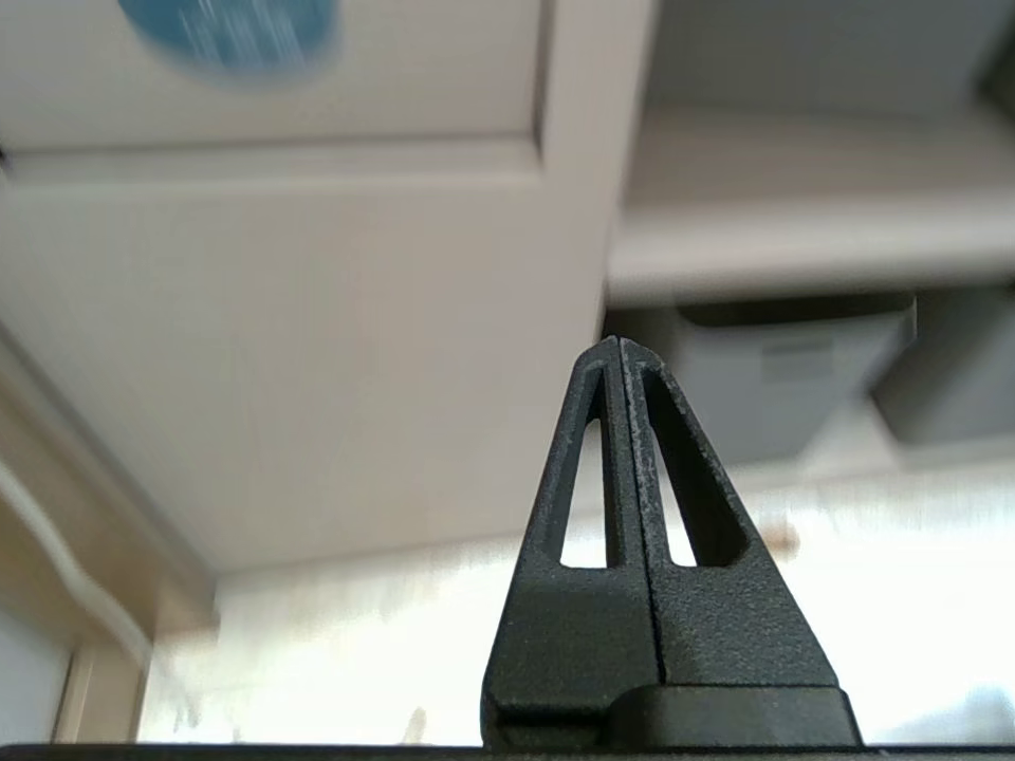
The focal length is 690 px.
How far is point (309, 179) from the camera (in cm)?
40.7
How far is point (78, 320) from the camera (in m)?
0.47
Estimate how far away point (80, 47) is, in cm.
33.7
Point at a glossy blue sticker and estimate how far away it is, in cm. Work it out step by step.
Pixel: (246, 38)
Opposite edges: (147, 38), (333, 38)
Span in pixels = 333 - 147 = 186 px
Physical span: about 9.0 cm
Distance from the camera = focal length * physical span / span in pixels = 690 * 9.0 / 186 = 33.4 cm
